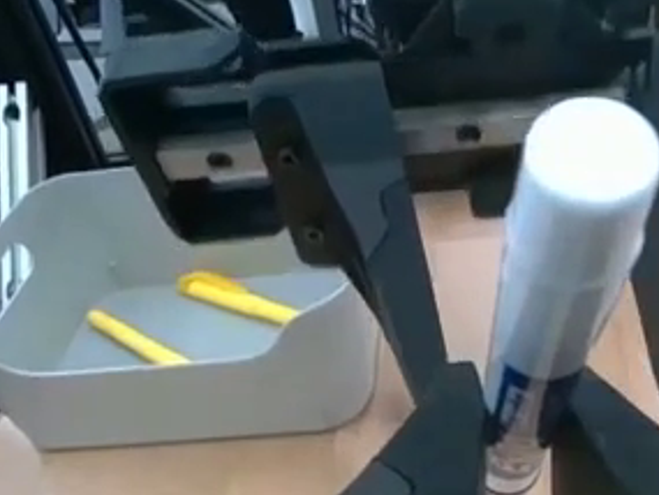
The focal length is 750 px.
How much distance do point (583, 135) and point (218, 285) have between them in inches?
17.57

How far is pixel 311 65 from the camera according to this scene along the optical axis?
17.7 centimetres

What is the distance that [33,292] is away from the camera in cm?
46.5

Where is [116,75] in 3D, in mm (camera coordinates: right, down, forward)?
(-48, -40, 185)

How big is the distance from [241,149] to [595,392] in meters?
0.125

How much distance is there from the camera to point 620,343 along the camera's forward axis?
1.256 ft

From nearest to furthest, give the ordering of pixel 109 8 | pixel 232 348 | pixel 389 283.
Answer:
pixel 389 283 → pixel 232 348 → pixel 109 8

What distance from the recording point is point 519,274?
6.8 centimetres

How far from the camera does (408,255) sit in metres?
0.166

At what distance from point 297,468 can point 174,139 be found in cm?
21.7

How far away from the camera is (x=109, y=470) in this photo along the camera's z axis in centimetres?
39.0

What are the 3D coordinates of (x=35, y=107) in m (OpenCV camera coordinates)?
(-0.194, -0.093, 0.541)

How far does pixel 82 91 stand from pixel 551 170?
53.6 cm

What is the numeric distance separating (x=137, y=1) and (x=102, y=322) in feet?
0.740

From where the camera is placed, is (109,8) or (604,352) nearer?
(604,352)

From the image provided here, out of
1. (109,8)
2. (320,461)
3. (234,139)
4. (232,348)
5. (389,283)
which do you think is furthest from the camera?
(109,8)

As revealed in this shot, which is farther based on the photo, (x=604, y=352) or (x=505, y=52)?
(x=604, y=352)

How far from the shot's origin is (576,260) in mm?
62

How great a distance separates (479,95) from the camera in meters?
0.181

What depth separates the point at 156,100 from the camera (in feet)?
0.611

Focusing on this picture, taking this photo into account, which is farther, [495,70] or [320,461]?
[320,461]

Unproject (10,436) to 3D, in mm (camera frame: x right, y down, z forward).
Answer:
(-171, 103, 430)
